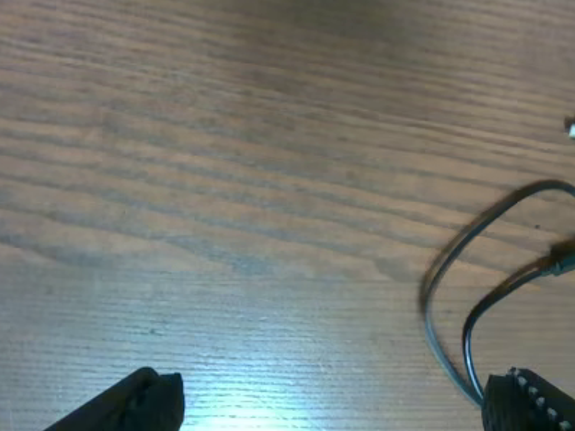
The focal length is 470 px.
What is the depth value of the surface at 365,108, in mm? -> 260
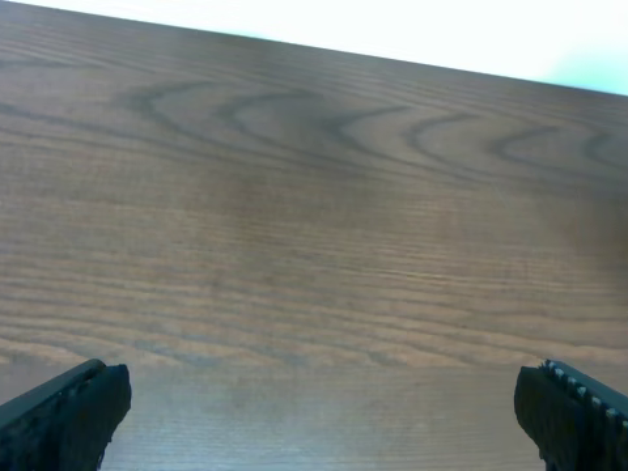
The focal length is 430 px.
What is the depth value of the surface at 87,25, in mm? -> 448
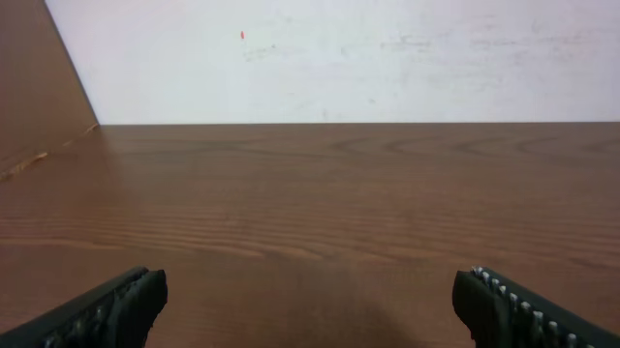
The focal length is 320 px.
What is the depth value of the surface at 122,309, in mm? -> 79
